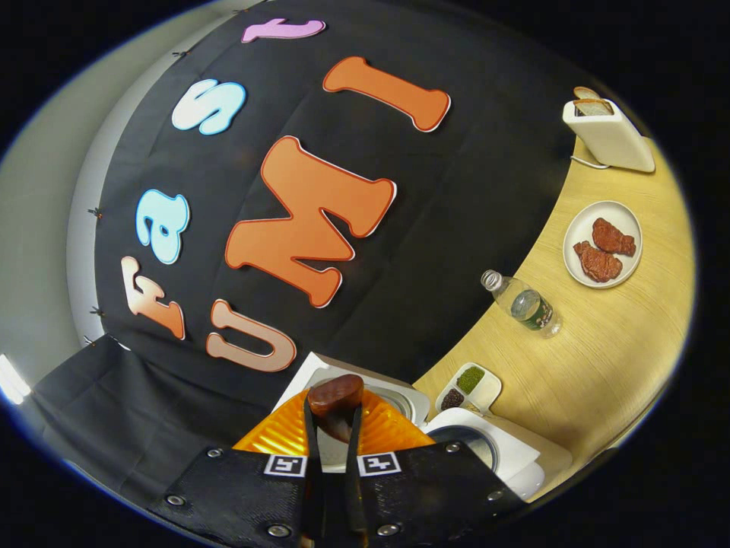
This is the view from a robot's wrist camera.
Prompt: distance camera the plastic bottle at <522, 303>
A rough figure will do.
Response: From where the picture was taken, the plastic bottle at <522, 303> is about 33cm away.

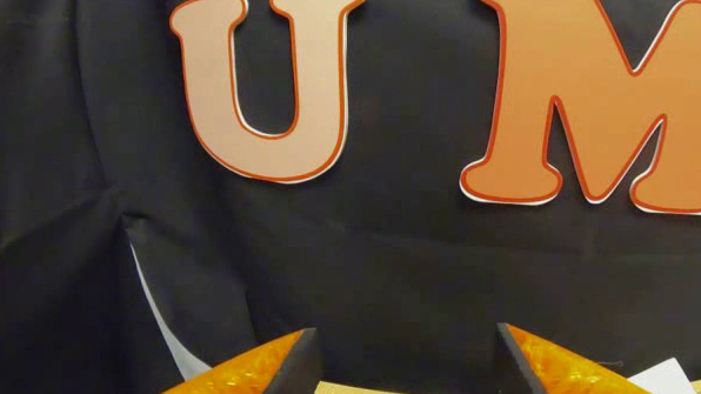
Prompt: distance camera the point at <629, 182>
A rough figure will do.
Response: From where the picture was taken, the point at <629, 182> is about 35cm away.

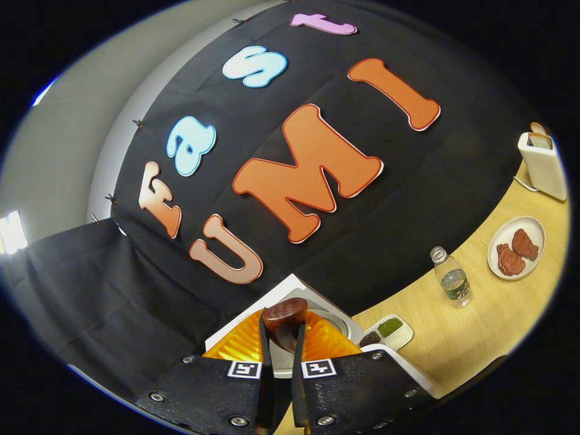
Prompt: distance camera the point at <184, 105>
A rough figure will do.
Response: From where the picture was taken, the point at <184, 105> is about 54cm away.

